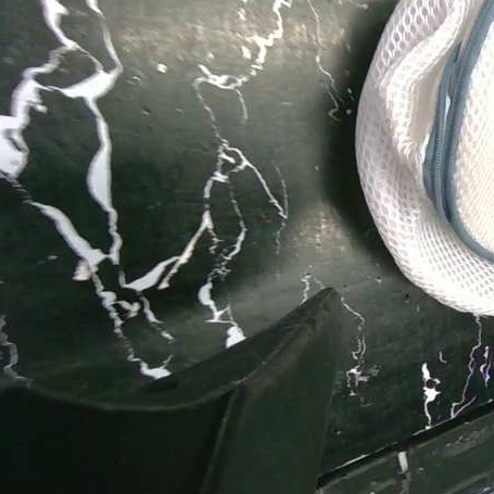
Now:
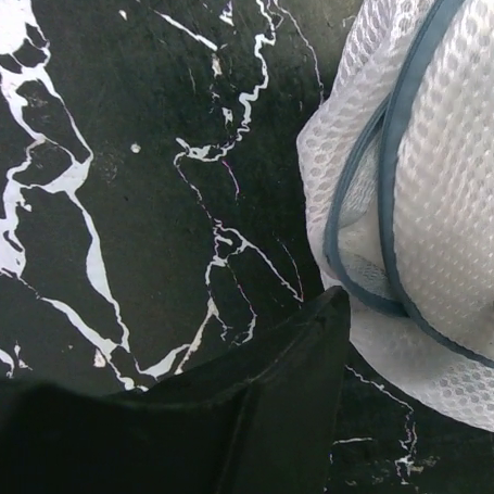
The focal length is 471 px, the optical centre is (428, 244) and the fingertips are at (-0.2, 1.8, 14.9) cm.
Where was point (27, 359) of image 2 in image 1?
out of view
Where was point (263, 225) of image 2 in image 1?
[262, 148]
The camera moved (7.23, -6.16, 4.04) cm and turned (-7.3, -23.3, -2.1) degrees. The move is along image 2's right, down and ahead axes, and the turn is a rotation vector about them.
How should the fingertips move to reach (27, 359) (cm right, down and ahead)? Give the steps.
Same point in image 1: out of view, so can't triangulate
Estimated depth ≈ 17.1 cm
Right of the camera ≈ -14.8 cm
Down from the camera ≈ 4.3 cm
From the fingertips = (right, down, depth) − fingertips = (-14.8, 4.3, 17.1) − (-0.2, 1.8, 14.9) = (-14.6, 2.5, 2.2) cm
Is that point where the fingertips would close? no
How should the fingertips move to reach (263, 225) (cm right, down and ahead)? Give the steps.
Same point in image 1: (262, 148)
Lens distortion: small
Without the rotation = (262, 148) rotated by (7.3, 23.3, 2.1) degrees = (463, 87)
Shift in x = 463 − 263 = 200 px
Pixels from centre = 463 − 428 = 35 px
Depth = (focal length × move right − pixels from centre × move ahead) / shift = (471 × 7.23 − 35 × 4.04) / 200 = (3405.33 − 141.4) / 200 = 3263.93 / 200 = 16.3 cm
Right of the camera = (x − centre x) × depth / focal length = (263 − 428) × 16.3 / 471 = -5.7 cm
Down from the camera = (y − centre y) × depth / focal length = (225 − 244) × 16.3 / 471 = -0.7 cm
From the fingertips = (right, down, depth) − fingertips = (-5.7, -0.7, 16.3) − (-0.2, 1.8, 14.9) = (-5.5, -2.5, 1.4) cm
Is that point where the fingertips would close? no
